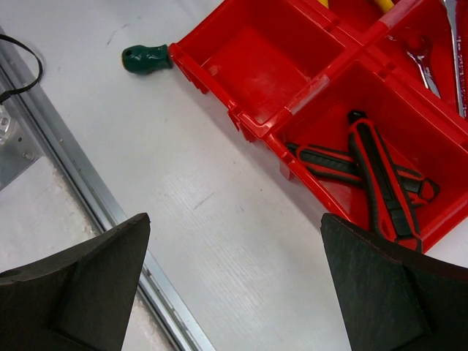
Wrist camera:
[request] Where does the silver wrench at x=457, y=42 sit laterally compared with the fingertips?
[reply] 0.208 m right.
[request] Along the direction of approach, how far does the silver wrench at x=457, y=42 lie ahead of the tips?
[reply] Around 0.186 m.
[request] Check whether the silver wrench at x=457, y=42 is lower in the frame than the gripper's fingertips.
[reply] No.
